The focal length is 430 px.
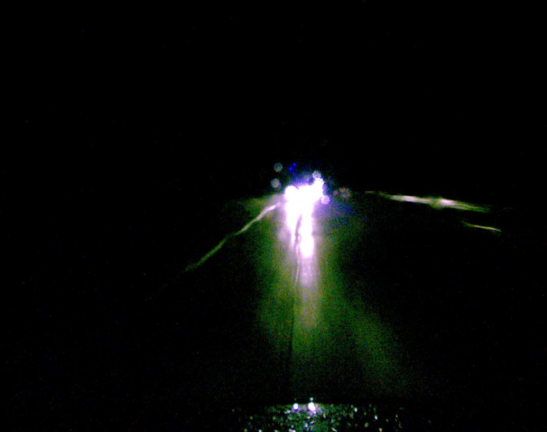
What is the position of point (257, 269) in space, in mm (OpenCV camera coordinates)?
(-279, 1037, 8611)

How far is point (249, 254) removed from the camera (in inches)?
409

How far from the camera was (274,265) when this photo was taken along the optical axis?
8.83 m

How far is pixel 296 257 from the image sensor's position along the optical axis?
377 inches

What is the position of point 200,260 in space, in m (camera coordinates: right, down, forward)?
(-1.48, 0.90, 9.17)

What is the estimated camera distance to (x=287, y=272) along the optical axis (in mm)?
7984

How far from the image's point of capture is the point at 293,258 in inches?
371

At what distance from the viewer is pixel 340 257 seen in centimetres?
948

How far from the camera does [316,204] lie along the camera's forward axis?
31878 mm

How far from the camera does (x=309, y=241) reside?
12095 millimetres

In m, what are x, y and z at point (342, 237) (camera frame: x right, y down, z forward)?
(2.09, 0.60, 12.52)

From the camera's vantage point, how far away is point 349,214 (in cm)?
2134
